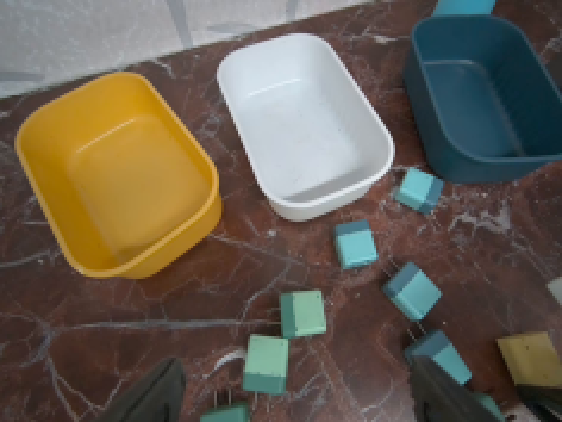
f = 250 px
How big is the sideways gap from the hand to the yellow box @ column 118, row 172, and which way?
24.1 cm to the left.

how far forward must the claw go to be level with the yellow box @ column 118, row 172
27.8 cm.

